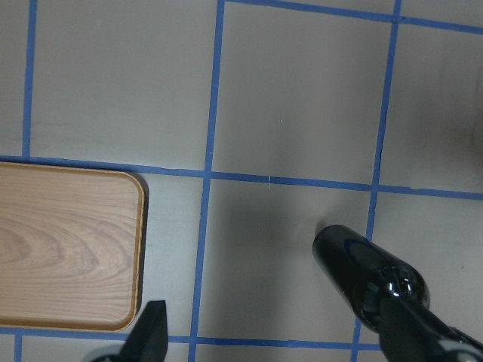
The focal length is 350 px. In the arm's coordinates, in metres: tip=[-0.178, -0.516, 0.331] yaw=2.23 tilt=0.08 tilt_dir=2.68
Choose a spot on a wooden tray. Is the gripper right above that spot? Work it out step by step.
Wooden tray: pixel (71, 222)
Spot straight below the gripper: (235, 206)
Error right in the image: about -0.224 m
Error up in the image: about -0.016 m
Image right, in the arm's axes = (cos(yaw), sin(yaw)) = (cos(2.23), sin(2.23)) = (-0.612, 0.790)
Image up, in the arm's axes = (-sin(yaw), cos(yaw)) = (-0.790, -0.612)
Move = error right * image right + error up * image up = -0.224 * (-0.612, 0.790) + (-0.016) * (-0.790, -0.612) = (0.150, -0.167) m
Goal = tip + move = (-0.178, -0.516) + (0.150, -0.167) = (-0.028, -0.683) m
Distance to move = sqrt(0.150^2 + (-0.167)^2) = 0.224 m
Lined up (within 0.02 m)? 0.224 >= 0.02, so no
